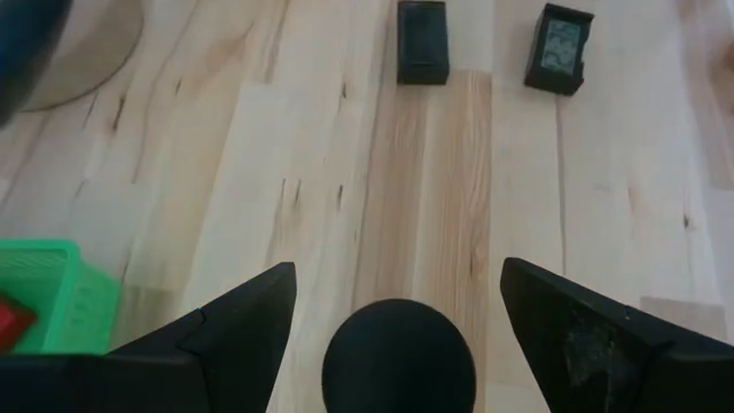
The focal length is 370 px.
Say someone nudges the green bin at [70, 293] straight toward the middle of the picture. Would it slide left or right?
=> right
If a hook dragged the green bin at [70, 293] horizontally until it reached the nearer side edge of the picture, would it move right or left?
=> left
